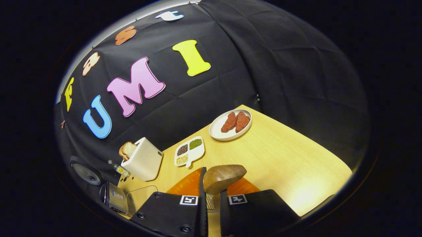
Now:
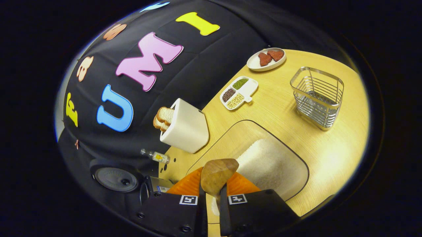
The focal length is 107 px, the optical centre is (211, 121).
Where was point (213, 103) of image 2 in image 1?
[171, 150]
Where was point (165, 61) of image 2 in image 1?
[145, 95]
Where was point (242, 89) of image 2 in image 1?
[192, 151]
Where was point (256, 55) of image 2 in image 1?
[226, 114]
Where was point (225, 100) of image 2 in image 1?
[178, 153]
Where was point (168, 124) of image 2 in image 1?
[127, 158]
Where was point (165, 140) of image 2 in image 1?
[124, 167]
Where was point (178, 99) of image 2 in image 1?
[143, 138]
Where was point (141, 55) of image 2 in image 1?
[130, 81]
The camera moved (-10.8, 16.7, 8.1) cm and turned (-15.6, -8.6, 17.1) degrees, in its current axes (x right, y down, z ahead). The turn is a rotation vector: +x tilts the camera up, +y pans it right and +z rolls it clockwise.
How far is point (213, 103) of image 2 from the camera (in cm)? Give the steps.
Match in image 1: (171, 150)
Lens distortion: too large to triangulate
Depth ≈ 52.3 cm
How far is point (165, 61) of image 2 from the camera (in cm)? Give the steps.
Match in image 1: (145, 95)
Lens distortion: too large to triangulate
Depth ≈ 45.4 cm
